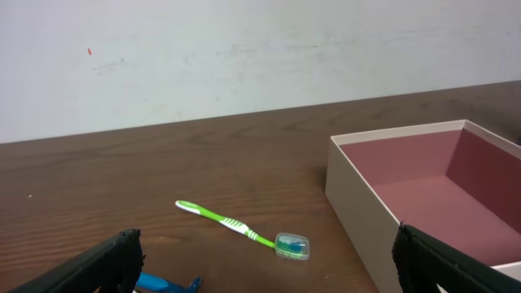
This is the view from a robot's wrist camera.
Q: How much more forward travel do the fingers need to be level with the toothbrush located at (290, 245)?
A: It's 13.3 centimeters.
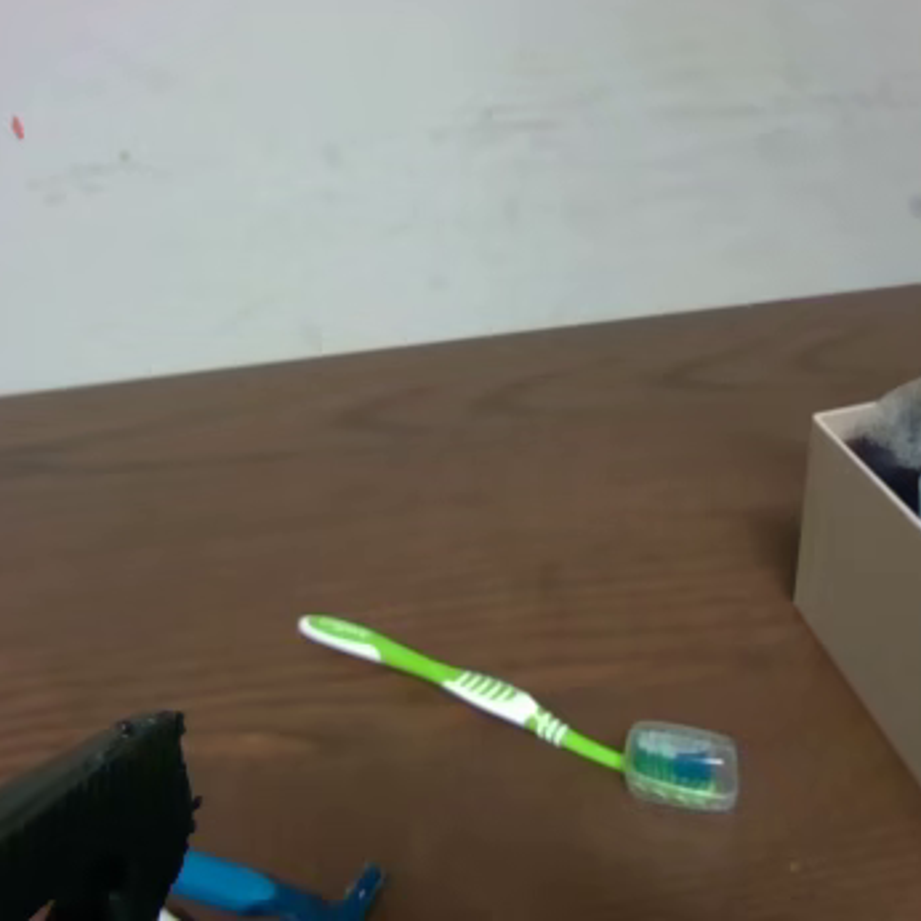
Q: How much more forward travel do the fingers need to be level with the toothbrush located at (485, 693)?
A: It's 17.2 centimeters.
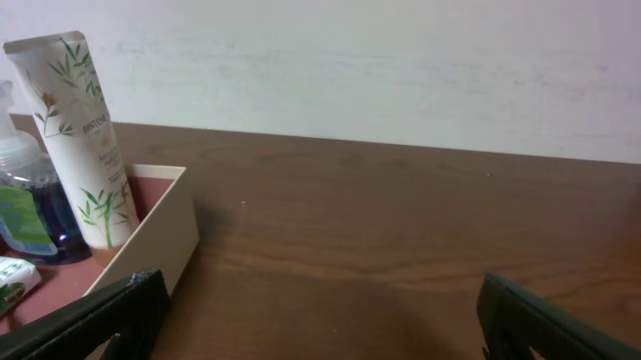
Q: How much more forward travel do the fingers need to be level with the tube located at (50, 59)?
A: It's 17.8 centimeters.
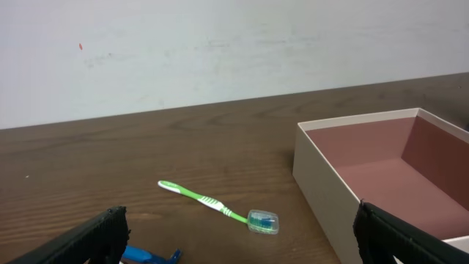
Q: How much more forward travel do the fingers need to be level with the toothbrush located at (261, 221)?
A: It's 13.3 centimeters.
